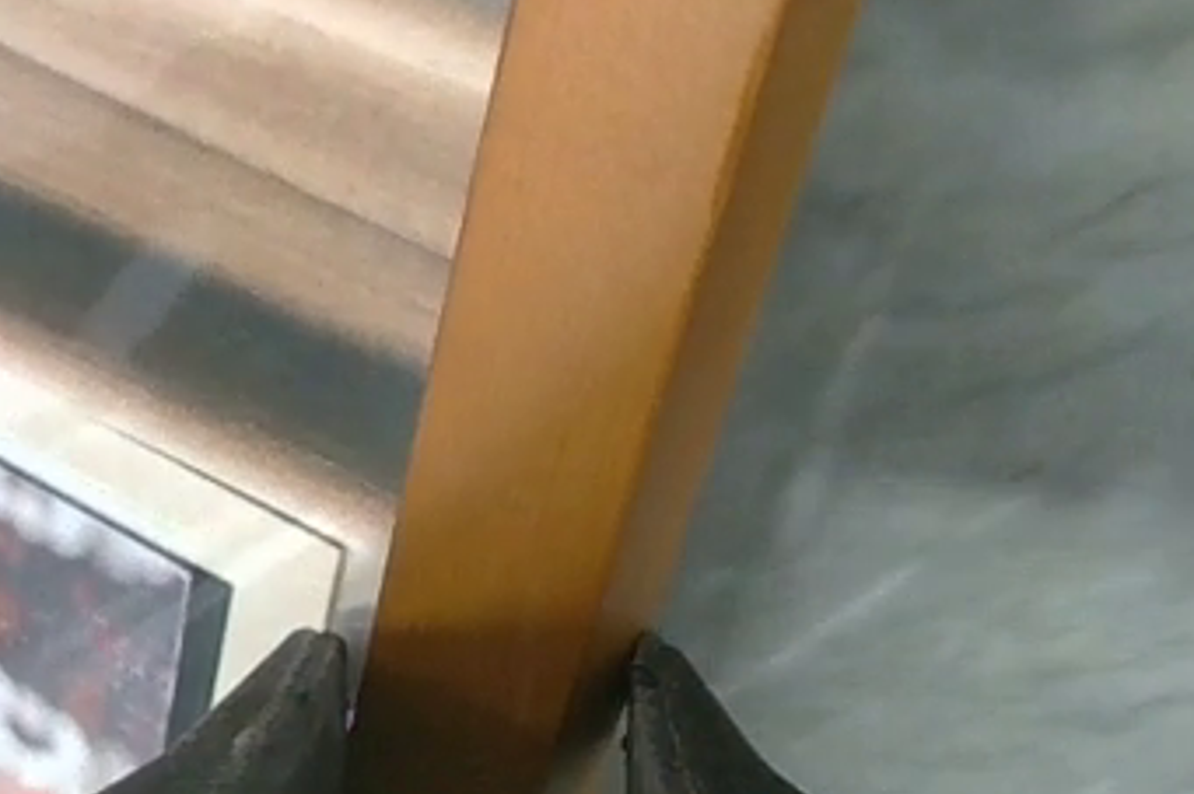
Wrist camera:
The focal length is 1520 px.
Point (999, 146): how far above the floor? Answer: 0.0 centimetres
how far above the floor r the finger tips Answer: 4.7 centimetres
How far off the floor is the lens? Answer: 16.5 centimetres
